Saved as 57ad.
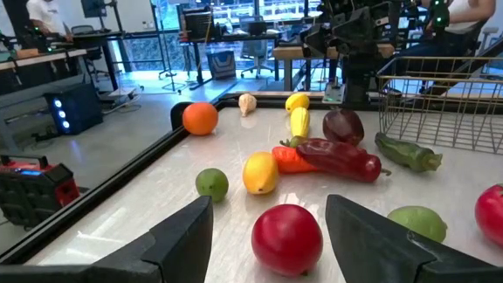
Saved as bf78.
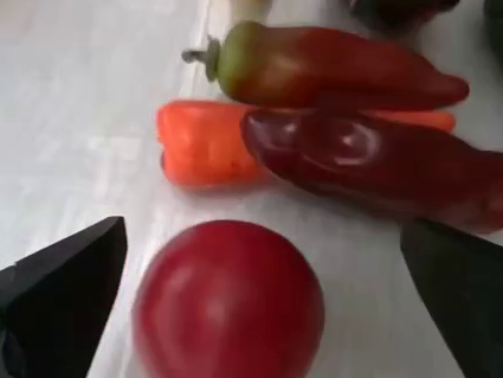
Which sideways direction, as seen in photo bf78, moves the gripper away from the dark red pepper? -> Left.
